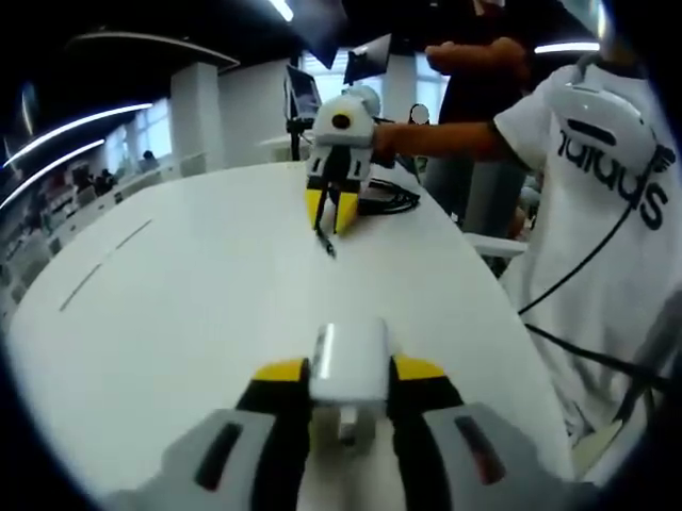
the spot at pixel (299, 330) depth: 14.7 cm
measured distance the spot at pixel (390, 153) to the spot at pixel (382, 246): 19.6 cm
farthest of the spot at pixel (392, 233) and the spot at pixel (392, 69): the spot at pixel (392, 69)
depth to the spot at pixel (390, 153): 34.5 cm
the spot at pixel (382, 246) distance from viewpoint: 23.8 cm
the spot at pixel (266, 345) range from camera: 13.5 cm
